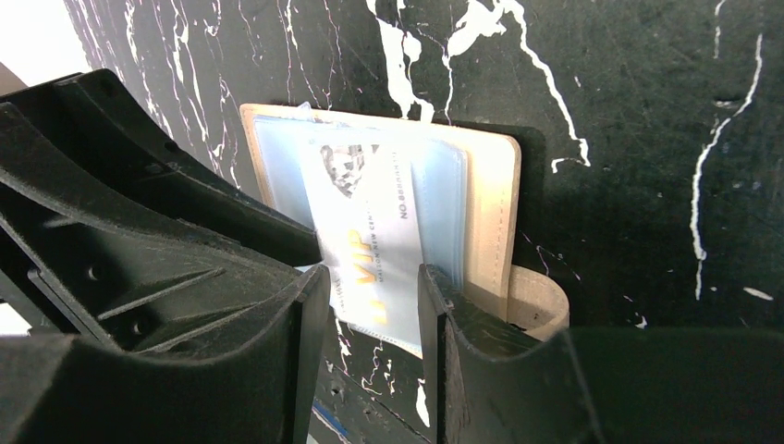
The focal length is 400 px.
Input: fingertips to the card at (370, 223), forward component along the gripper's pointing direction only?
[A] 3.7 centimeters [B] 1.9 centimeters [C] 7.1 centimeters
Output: [B]
